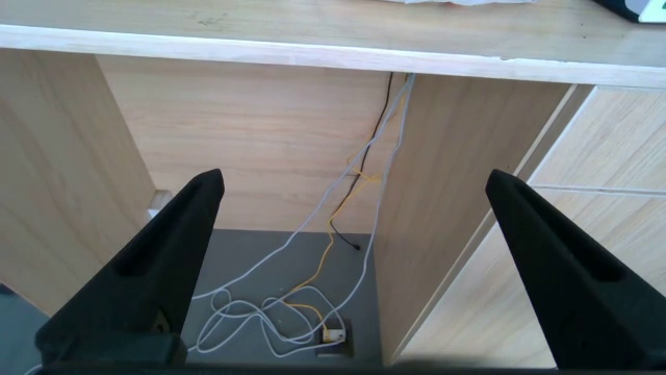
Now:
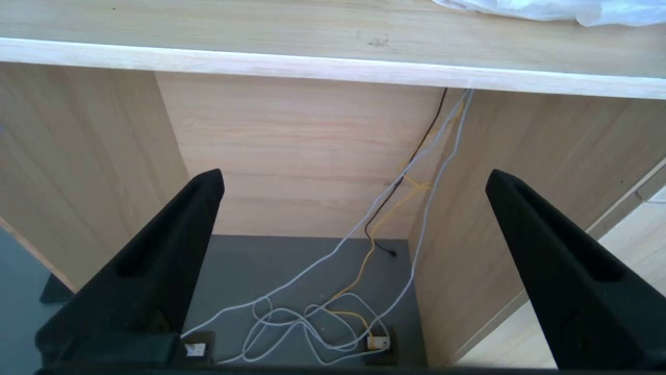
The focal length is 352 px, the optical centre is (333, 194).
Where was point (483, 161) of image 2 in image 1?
[421, 152]
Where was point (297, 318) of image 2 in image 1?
[254, 310]
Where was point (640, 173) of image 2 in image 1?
[518, 156]
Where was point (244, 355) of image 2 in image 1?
[198, 347]
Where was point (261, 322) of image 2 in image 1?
[218, 314]
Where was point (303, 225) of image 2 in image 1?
[266, 218]
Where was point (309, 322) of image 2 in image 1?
[266, 314]
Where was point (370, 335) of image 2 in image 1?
[325, 328]
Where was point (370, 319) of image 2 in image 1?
[327, 311]
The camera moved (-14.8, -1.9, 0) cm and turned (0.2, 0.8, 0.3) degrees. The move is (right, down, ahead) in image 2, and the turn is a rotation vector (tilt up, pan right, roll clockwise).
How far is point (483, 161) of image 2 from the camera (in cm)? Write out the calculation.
In image 1: (421, 152)
Lens distortion: small
With the camera's turn undone = (421, 152) rotated by (-0.2, -0.8, -0.3) degrees = (416, 153)
Shift in x = 416 - 483 = -67 px
Pixels from centre = 416 - 333 = 83 px
Depth = (focal length * move right - pixels from centre * move ahead) / shift = (352 * (-14.8) - 83 * 0) / (-67) = (-5209.6 - 0) / (-67) = -5209.6 / (-67) = 77.8 cm
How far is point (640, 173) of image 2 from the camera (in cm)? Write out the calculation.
In image 1: (518, 156)
Lens distortion: small
With the camera's turn undone = (518, 156) rotated by (-0.2, -0.8, -0.3) degrees = (512, 157)
Shift in x = 512 - 640 = -128 px
Pixels from centre = 512 - 333 = 179 px
Depth = (focal length * move right - pixels from centre * move ahead) / shift = (352 * (-14.8) - 179 * 0) / (-128) = (-5209.6 - 0) / (-128) = -5209.6 / (-128) = 40.7 cm
